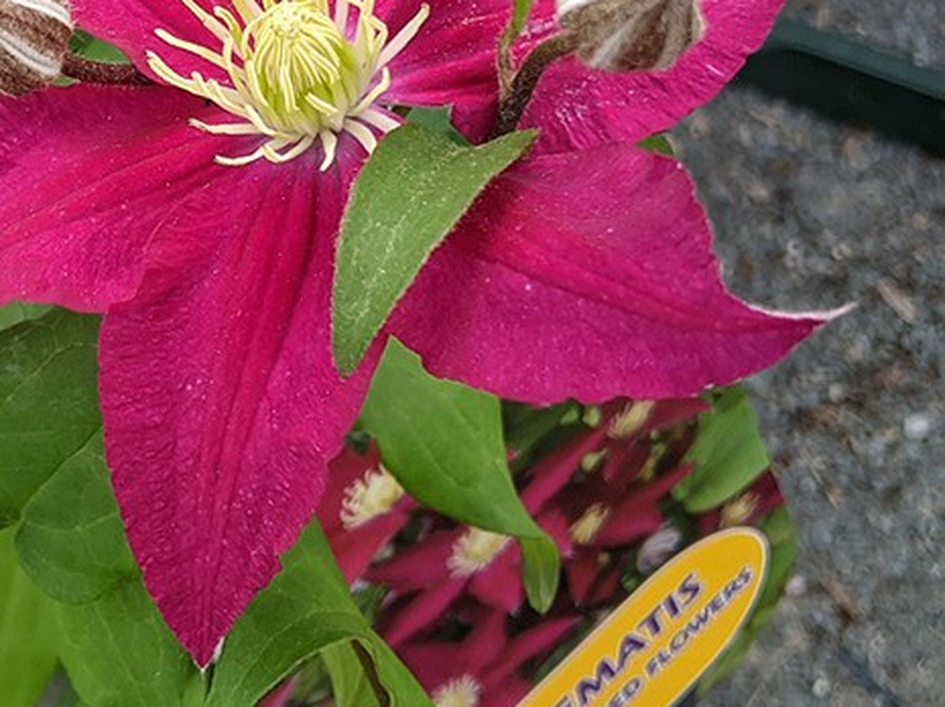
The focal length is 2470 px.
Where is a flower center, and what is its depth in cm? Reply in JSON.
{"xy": [293, 55], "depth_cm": 30.9}
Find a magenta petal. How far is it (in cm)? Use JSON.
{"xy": [226, 393], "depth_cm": 29.7}
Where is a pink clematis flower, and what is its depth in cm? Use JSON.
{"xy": [297, 143], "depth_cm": 31.9}
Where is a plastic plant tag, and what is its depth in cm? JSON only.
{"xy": [651, 643], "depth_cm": 43.0}
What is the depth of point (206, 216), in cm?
31.0
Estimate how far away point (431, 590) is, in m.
0.409
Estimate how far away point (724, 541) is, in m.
0.428
